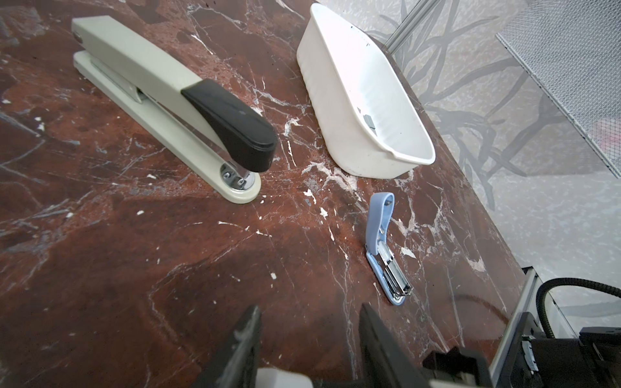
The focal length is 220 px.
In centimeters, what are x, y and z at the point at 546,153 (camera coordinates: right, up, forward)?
(54.9, 8.5, 50.5)

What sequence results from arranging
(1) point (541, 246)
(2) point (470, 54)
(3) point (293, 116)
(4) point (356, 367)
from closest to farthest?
(4) point (356, 367) < (3) point (293, 116) < (1) point (541, 246) < (2) point (470, 54)

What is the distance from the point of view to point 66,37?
0.161m

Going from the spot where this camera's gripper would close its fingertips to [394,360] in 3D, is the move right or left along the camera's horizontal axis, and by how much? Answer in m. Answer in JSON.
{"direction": "right", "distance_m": 0.025}

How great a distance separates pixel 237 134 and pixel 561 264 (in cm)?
74.4

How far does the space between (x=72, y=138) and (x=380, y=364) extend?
7.91 inches

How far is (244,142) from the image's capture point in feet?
0.449

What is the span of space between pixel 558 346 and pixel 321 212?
1.174ft

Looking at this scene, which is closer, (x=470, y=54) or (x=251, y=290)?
(x=251, y=290)

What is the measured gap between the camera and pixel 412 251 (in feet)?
0.939

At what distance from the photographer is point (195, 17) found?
0.250m

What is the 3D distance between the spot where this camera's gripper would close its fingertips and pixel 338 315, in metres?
0.104

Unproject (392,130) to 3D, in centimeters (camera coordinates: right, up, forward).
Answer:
(13.6, 9.6, 35.7)

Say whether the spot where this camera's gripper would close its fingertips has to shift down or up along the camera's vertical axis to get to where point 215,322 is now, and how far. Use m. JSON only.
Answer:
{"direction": "down", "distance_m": 0.025}

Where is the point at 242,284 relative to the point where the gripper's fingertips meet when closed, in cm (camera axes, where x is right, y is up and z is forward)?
(-4.7, -0.9, 5.9)

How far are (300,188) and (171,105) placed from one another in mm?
125

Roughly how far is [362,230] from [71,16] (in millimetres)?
310

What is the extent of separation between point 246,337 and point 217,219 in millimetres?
105

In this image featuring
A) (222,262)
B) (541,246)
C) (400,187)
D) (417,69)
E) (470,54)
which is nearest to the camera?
(222,262)

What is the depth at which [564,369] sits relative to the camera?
0.271 metres

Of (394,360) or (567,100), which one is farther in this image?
(567,100)

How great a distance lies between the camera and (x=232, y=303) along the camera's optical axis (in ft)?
0.476

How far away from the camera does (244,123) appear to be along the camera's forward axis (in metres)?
0.139

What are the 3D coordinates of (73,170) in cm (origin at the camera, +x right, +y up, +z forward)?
(-14.0, 1.2, 13.0)

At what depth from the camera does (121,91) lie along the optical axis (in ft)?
0.518

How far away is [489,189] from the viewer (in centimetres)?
58.9

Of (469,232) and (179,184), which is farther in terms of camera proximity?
(469,232)
